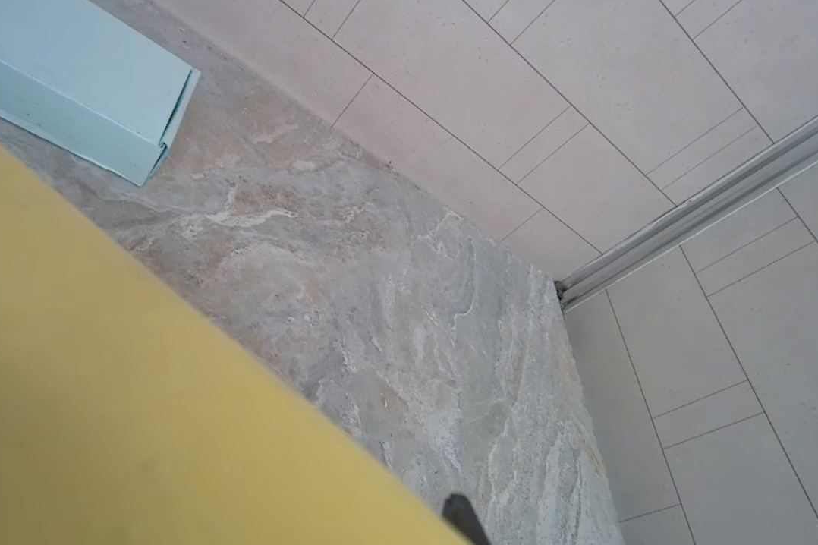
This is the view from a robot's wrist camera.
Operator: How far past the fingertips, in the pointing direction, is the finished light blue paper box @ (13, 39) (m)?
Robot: 0.294 m
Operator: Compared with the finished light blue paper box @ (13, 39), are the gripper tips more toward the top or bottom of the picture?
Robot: bottom
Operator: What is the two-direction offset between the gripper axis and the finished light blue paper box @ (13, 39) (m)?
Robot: left 0.241 m; up 0.044 m
